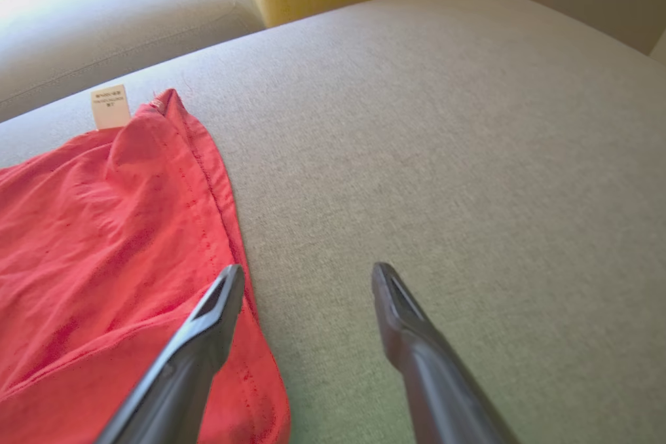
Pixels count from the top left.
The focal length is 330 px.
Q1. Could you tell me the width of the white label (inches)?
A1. approximately 1.0 inches

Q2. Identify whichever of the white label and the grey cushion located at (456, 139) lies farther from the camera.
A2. the white label

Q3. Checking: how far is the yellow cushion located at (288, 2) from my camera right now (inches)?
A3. approximately 18.5 inches

